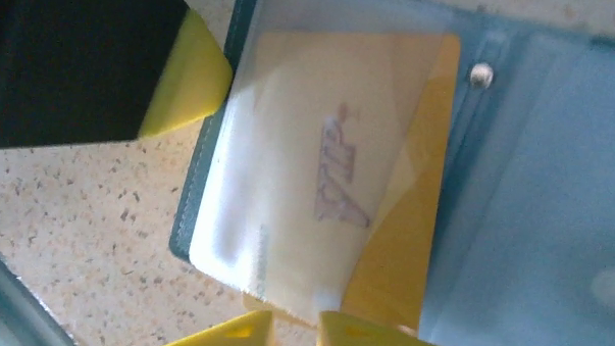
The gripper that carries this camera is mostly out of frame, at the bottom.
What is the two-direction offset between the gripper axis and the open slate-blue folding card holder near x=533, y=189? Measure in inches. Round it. The in-plane displacement from the gripper axis to the open slate-blue folding card holder near x=533, y=189 amounts to 3 in to the right and 1 in up.
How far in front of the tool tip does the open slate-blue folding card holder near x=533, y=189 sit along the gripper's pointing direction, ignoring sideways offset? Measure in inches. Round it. Moving straight along its axis, the tool tip reaches the level of the open slate-blue folding card holder near x=533, y=189 after 1 in.
